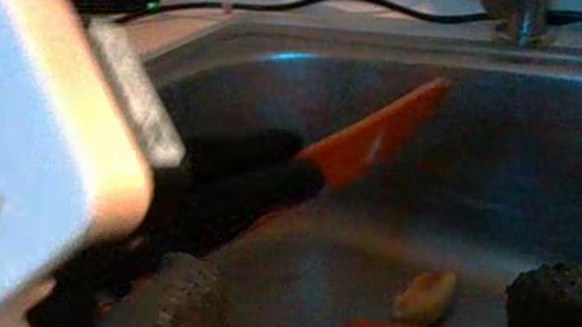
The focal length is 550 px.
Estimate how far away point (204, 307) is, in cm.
9.2
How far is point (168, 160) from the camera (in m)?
0.095
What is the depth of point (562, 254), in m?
0.422
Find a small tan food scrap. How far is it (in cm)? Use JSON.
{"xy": [422, 304], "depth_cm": 43.3}
